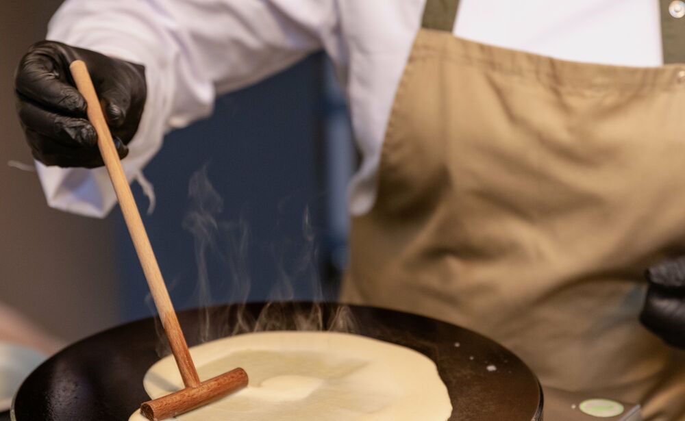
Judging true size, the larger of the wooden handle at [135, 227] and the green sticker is the wooden handle.
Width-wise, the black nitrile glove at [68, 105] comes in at 9.5 cm.
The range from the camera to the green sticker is 80.5 cm.
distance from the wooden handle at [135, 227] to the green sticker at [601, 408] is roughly 35.6 cm
